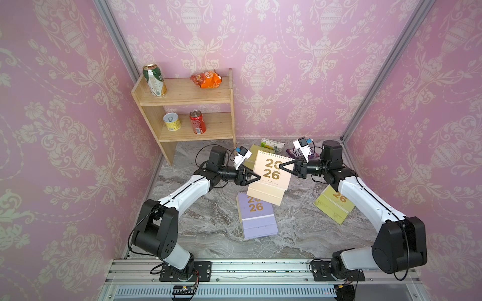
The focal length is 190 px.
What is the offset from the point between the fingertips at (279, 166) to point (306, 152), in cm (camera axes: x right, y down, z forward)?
9.5, -5.5, -4.1
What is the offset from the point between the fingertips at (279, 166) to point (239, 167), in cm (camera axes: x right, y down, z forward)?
-16.2, 0.4, -1.0
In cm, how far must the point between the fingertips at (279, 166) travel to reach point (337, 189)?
22.2
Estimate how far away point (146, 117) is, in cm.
82.0
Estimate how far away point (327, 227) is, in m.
0.866
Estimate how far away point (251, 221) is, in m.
0.854
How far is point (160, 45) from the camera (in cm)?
82.7
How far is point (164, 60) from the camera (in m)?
0.877
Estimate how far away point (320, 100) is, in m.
1.045
